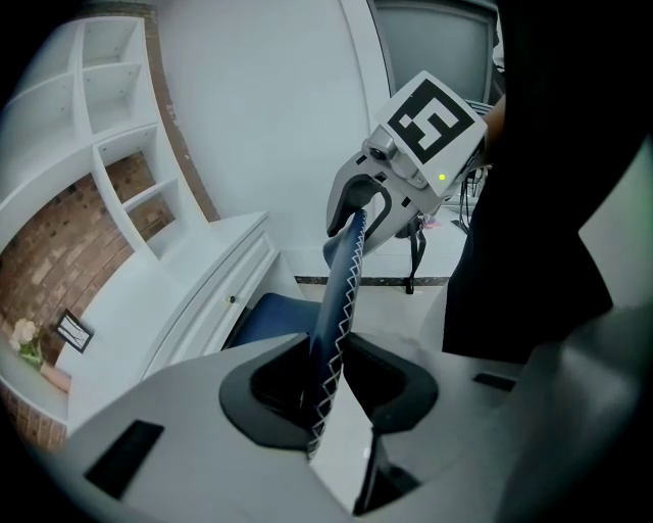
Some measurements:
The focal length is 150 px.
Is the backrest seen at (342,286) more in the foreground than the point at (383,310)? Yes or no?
yes

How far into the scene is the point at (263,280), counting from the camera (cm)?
77 centimetres

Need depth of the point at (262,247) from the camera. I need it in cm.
50 centimetres

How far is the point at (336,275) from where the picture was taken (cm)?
13 centimetres

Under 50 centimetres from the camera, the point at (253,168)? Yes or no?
no

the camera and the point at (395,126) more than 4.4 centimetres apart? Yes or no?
yes

